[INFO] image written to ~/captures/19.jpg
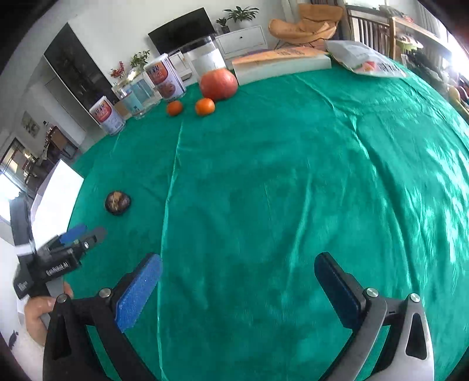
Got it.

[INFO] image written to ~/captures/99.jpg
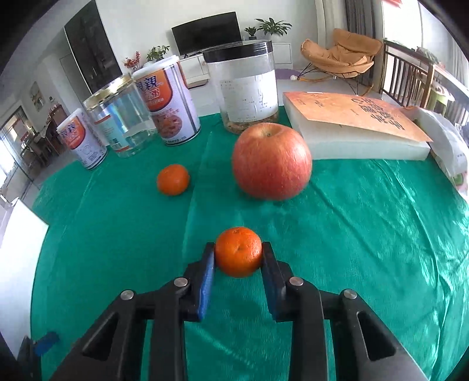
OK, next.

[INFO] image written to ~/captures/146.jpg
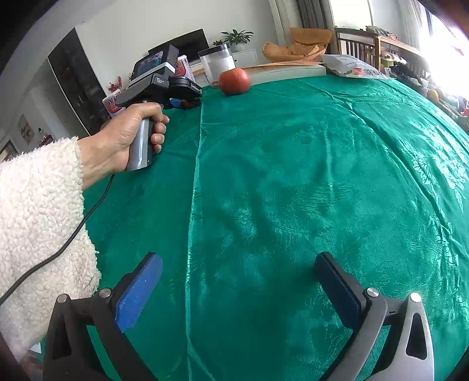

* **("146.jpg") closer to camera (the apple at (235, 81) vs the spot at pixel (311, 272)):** the spot at pixel (311, 272)
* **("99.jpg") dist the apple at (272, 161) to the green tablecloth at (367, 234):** 10 cm
